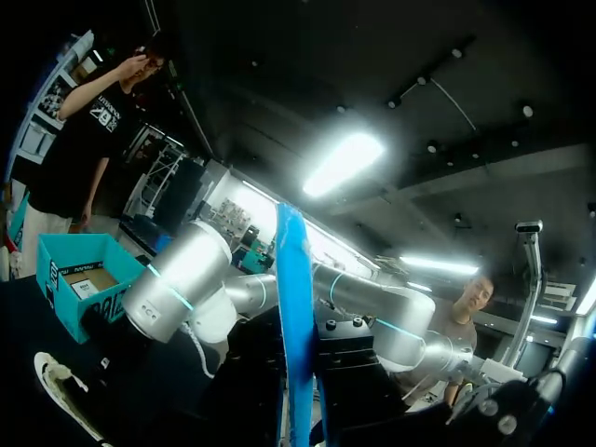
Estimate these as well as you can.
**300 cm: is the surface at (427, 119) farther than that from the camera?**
no

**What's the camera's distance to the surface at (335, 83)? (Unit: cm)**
Maybe 175.6 cm.

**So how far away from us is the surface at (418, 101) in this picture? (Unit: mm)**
Somewhere near 1336 mm.

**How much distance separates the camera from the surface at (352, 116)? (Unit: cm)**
205.0 cm.

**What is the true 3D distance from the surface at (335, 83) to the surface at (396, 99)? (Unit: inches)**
~27.4 in

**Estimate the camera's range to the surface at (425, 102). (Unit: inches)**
It's 51.2 in away.

